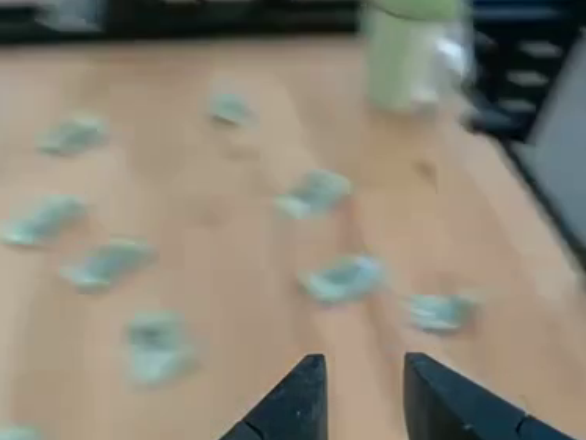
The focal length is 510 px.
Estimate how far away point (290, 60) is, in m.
0.616
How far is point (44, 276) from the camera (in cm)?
37.6
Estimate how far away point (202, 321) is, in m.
0.354
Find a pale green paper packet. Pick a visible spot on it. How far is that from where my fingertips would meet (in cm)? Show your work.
Where the fingertips would meet: at (361, 369), depth ≈ 11.0 cm
Pale green paper packet: at (61, 210), depth ≈ 42.7 cm
Forward = object depth − fingertip depth = 42.7 − 11.0 = 31.7 cm
Right of the fingertips ≈ -22.3 cm
Down from the fingertips ≈ -7.8 cm
Distance = √(forward² + right² + down²) = √(31.7² + (-22.3)² + (-7.8)²) = 39.5 cm
